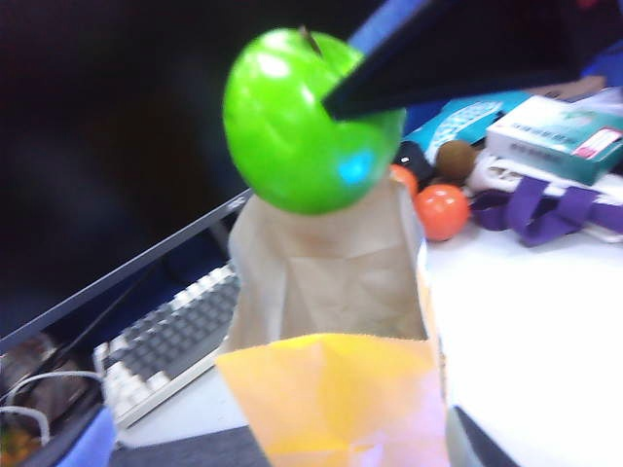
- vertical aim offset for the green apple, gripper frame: Up: 36 mm
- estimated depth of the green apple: 166 mm
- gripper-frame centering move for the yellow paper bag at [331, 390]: Right: 14 mm and down: 82 mm
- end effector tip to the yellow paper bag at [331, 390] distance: 114 mm
